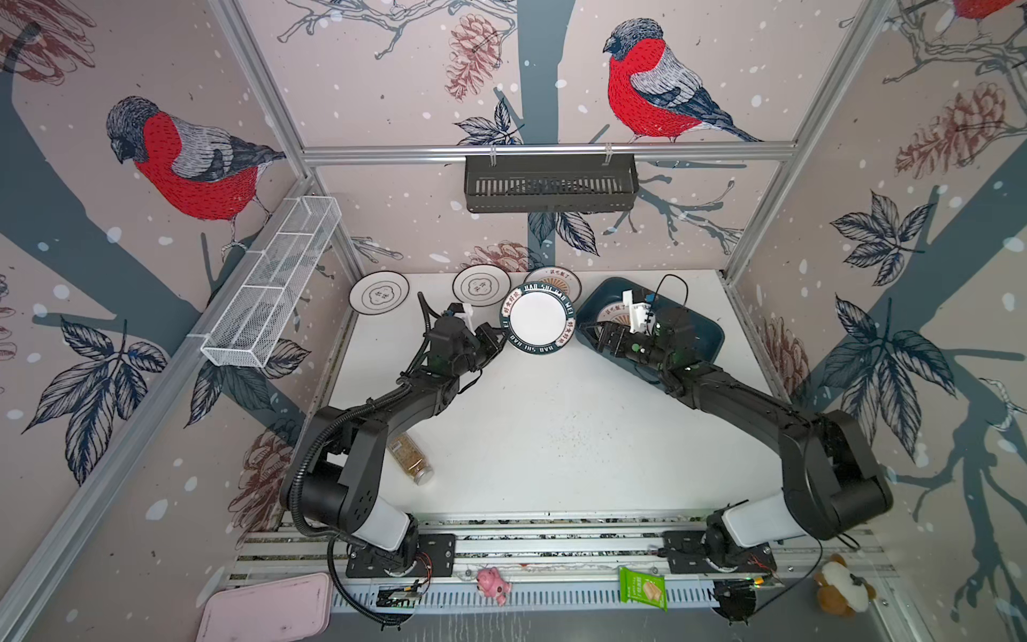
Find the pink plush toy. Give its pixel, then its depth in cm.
(489, 581), 69.5 cm
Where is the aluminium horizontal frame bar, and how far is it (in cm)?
(310, 151), 93.8 cm
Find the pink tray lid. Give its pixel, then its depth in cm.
(294, 606), 67.9 cm
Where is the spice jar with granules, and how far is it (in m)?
(413, 463), 0.817 m
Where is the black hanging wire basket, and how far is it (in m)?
(607, 183), 0.952 m
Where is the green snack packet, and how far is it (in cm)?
(645, 588), 69.6 cm
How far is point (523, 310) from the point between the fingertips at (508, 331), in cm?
6.6
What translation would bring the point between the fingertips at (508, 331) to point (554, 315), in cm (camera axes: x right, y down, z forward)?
10.6, -3.5, 2.8
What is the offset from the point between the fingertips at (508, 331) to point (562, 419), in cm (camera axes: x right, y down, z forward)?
12.7, 21.3, 3.7
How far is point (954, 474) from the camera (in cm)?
60.5
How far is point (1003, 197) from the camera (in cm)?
53.0
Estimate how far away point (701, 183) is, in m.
1.038
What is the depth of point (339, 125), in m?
0.904
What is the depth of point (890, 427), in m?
0.713
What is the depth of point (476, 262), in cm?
123.0
